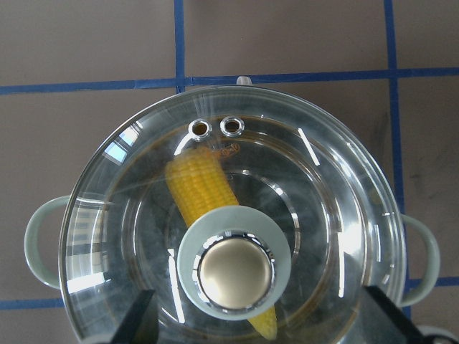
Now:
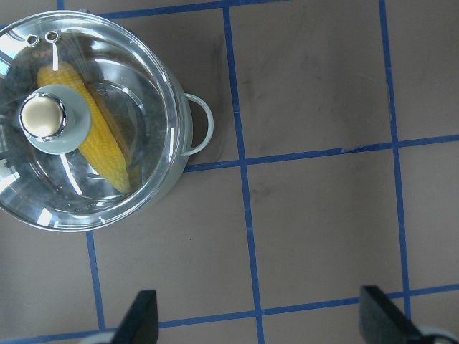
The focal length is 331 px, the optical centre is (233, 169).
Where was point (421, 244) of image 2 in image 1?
out of view
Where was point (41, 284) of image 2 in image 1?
out of view
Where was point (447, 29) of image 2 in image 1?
out of view
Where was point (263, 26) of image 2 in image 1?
[440, 106]
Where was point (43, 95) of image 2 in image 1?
[242, 239]
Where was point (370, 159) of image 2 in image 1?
out of view
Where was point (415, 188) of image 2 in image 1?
out of view
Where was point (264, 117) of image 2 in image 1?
[436, 225]
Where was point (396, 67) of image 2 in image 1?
out of view
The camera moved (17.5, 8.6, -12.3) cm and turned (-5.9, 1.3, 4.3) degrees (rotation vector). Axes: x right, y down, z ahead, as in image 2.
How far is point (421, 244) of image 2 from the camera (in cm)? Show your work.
Same point in image 1: out of view, so can't triangulate
Estimated depth ≈ 52.0 cm
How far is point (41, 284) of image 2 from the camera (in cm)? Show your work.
Same point in image 1: out of view, so can't triangulate
Estimated depth ≈ 50.4 cm
